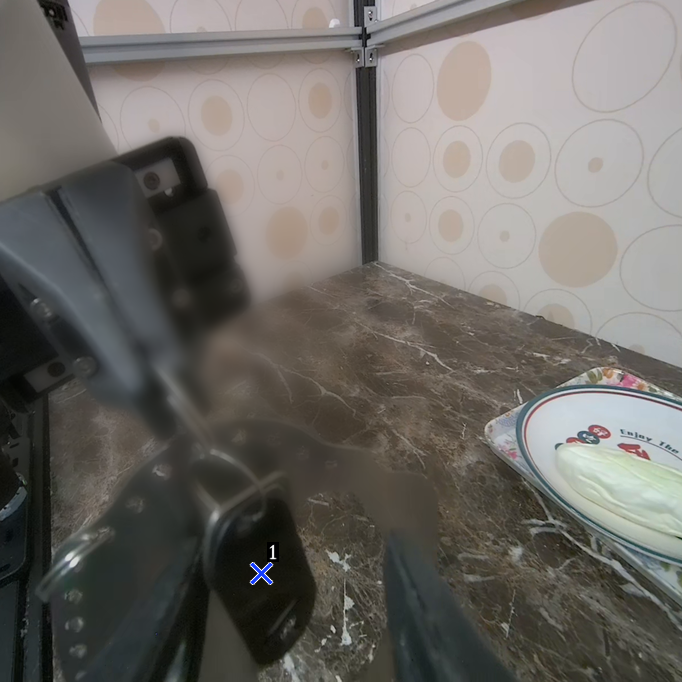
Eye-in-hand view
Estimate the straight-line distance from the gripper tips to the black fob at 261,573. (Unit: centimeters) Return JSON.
{"answer_cm": 2.0}
